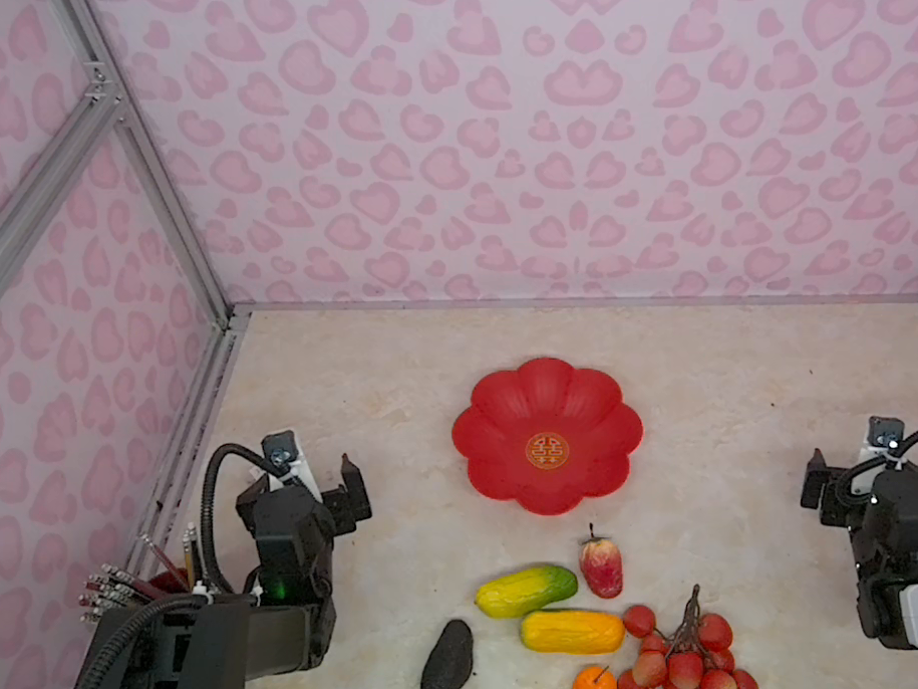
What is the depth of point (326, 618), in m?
0.719
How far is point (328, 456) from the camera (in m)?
1.056
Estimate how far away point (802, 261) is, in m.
1.214
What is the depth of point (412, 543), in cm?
96.0
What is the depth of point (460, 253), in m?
1.194
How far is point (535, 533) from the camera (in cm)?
97.4
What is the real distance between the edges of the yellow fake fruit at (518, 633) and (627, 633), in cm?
12.5
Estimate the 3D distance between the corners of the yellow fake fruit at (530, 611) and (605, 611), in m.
0.088
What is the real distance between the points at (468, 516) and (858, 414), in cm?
58.4
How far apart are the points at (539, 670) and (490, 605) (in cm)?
9.2
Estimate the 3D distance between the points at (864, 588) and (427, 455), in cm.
57.5
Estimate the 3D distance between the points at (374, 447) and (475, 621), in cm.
30.7
